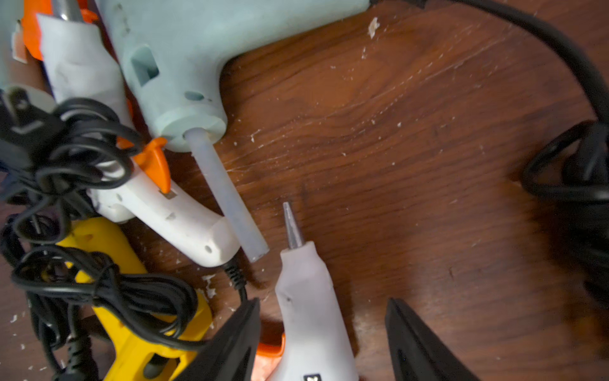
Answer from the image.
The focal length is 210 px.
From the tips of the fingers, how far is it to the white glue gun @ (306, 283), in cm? 2.2 cm.
